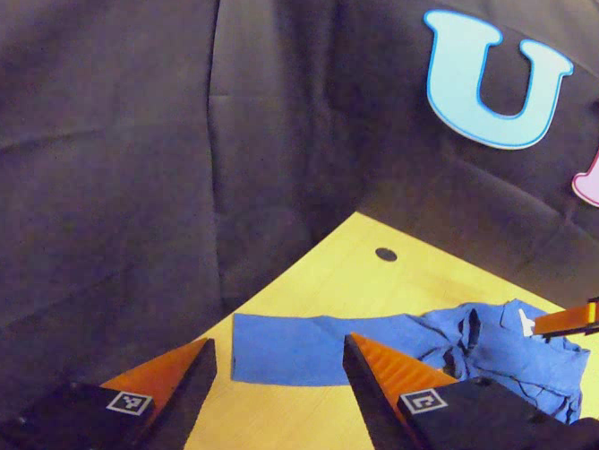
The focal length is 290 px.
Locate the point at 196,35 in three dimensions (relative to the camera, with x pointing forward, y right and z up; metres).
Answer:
(0.422, -0.194, 0.428)

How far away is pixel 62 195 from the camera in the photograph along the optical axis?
14.43 inches

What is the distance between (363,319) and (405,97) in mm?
490

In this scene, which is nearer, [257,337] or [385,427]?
[385,427]

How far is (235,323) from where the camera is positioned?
1.308 ft

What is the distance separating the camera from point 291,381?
12.67 inches

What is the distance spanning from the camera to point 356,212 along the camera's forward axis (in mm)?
713

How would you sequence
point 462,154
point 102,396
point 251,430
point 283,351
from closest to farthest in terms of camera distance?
point 102,396 < point 251,430 < point 283,351 < point 462,154

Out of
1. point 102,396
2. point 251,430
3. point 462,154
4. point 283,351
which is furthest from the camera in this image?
point 462,154

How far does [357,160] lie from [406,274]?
31.0cm

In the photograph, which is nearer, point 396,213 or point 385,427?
point 385,427

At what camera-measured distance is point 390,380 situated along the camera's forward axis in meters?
0.097

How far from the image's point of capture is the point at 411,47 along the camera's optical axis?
44.2 centimetres

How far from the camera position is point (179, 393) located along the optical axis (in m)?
0.085

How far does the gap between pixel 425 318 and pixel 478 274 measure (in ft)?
0.827

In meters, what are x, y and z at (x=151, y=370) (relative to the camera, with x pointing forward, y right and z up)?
(0.099, -0.064, -0.073)

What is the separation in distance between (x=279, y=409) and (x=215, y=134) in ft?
1.883

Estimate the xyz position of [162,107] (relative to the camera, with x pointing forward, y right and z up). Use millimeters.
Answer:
(451, -253, 253)

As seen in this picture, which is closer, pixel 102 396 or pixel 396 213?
pixel 102 396

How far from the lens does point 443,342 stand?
15.25 inches

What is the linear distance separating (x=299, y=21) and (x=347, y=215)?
1.833 ft

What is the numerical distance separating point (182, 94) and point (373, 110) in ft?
1.302

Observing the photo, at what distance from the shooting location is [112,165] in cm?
42.1
